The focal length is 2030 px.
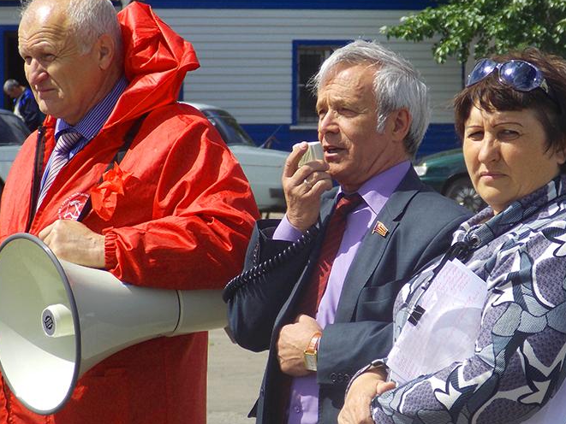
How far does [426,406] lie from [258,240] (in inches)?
55.2

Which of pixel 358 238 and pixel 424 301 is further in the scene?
pixel 358 238

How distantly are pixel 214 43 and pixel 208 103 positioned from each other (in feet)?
4.39

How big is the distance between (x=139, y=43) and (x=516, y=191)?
1895 mm

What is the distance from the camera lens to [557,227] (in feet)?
13.0

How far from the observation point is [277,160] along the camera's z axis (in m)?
27.9

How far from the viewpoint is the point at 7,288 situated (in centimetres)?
570

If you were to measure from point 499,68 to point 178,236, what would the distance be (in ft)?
4.29

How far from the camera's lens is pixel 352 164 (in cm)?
532

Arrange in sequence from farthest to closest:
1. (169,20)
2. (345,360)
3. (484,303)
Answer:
1. (169,20)
2. (345,360)
3. (484,303)

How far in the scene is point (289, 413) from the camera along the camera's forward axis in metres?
5.23

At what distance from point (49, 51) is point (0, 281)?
26.1 inches

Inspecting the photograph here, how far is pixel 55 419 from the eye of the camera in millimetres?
5598

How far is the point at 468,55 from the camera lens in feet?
119

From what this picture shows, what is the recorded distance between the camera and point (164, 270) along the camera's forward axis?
17.5 ft

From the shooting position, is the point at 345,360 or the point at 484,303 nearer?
the point at 484,303

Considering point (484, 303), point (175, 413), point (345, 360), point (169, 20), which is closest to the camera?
point (484, 303)

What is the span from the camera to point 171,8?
40385mm

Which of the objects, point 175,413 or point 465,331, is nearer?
point 465,331

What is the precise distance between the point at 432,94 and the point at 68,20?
3551 centimetres

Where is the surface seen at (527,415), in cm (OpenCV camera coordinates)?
(47, 39, 392)

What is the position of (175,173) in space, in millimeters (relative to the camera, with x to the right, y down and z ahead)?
(-300, -108, 5650)

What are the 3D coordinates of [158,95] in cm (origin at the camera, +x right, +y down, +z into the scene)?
(-35, -33, 572)
